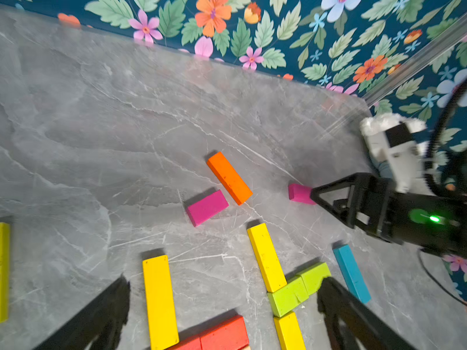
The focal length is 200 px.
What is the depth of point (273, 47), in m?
0.46
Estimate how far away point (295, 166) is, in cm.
41.4
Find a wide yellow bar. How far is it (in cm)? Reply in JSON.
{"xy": [258, 234], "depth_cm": 30.8}
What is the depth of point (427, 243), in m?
0.20
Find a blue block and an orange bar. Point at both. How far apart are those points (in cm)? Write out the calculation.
Blue block: at (344, 254), depth ≈ 35.6 cm
Orange bar: at (221, 168), depth ≈ 33.0 cm
Offset across the image ≈ 26.6 cm
Depth offset = 35.6 - 33.0 = 2.6 cm
Distance = √(offset across the image² + depth offset²) = √(26.6² + 2.6²) = 26.7 cm
